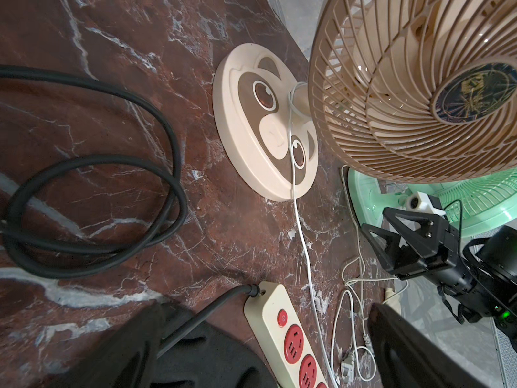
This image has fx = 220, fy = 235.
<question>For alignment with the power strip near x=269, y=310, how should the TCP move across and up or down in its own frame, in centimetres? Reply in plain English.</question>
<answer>You'd move 0.5cm right and 12.1cm down.</answer>
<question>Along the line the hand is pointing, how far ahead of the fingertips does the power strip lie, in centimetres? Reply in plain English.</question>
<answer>I'd say 9.1cm.</answer>
